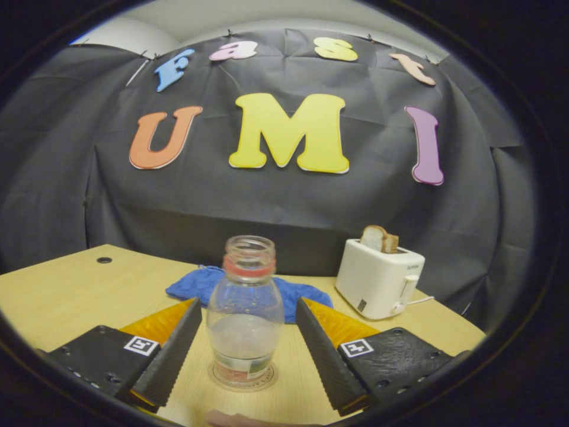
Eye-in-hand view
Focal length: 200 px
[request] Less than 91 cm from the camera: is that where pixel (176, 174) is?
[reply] Yes.
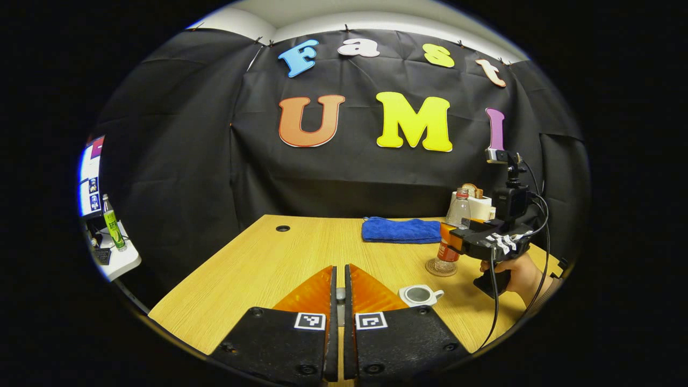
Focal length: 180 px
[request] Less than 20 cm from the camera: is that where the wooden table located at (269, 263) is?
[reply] No.
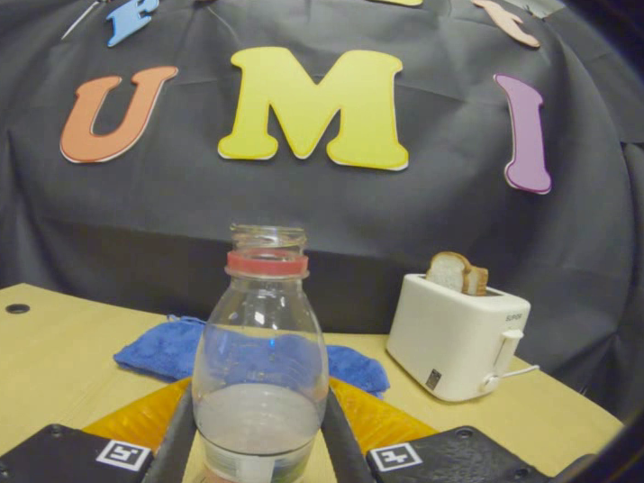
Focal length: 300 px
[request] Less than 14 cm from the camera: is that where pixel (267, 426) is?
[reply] Yes.
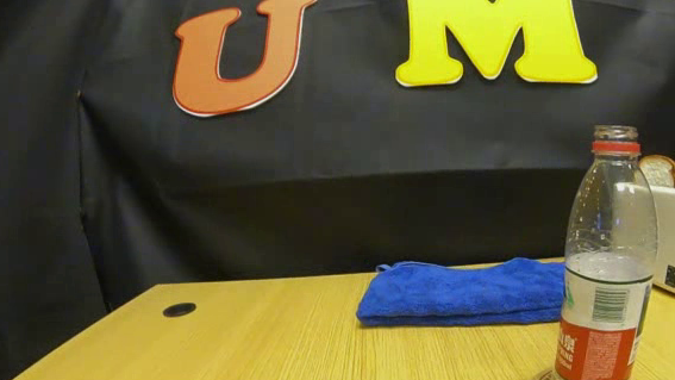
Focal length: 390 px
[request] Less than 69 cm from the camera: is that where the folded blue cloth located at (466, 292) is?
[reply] Yes.
